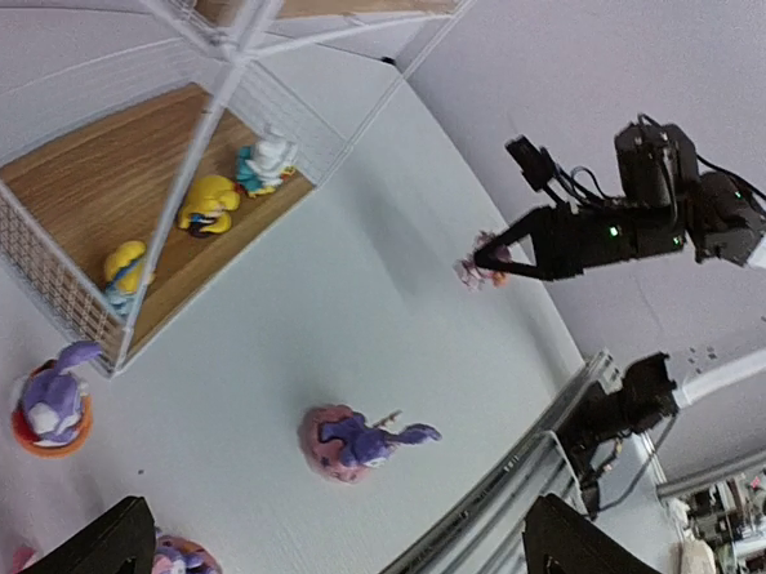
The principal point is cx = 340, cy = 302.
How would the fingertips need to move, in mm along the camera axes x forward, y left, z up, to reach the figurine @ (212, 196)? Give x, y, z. 217, 96, 131
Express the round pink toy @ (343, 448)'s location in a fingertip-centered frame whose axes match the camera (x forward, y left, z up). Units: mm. 216, -2, -53
